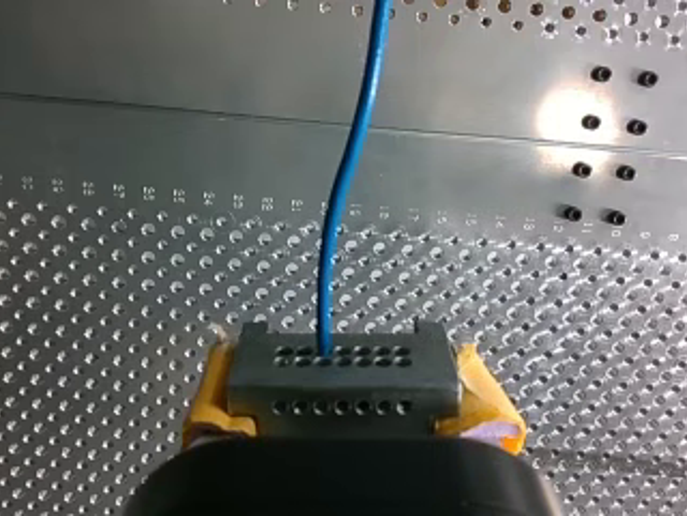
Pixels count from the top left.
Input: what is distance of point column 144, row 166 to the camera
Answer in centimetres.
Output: approx. 42.9 centimetres
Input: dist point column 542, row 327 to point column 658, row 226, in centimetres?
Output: approx. 10.3 centimetres
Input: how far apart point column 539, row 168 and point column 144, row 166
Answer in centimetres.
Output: approx. 26.3 centimetres
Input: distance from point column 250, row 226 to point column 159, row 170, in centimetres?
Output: approx. 7.0 centimetres
